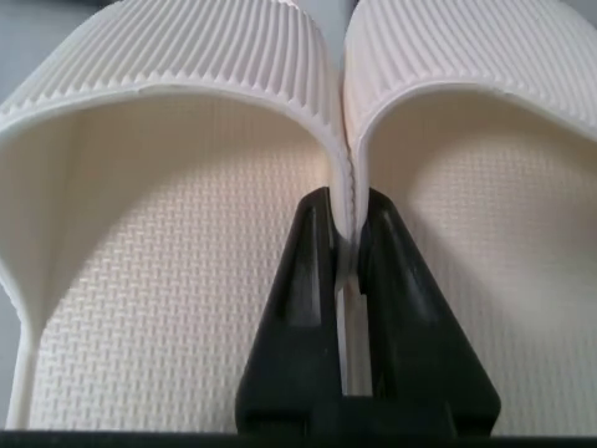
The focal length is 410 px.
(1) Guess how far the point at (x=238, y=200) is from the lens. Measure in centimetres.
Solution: 17.6 cm
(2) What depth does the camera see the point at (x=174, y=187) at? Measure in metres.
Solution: 0.176 m
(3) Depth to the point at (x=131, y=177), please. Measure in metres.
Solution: 0.174 m
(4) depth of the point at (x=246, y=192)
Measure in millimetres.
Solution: 177 mm
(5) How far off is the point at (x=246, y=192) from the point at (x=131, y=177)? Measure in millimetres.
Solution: 49 mm
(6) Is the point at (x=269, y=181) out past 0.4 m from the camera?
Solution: No
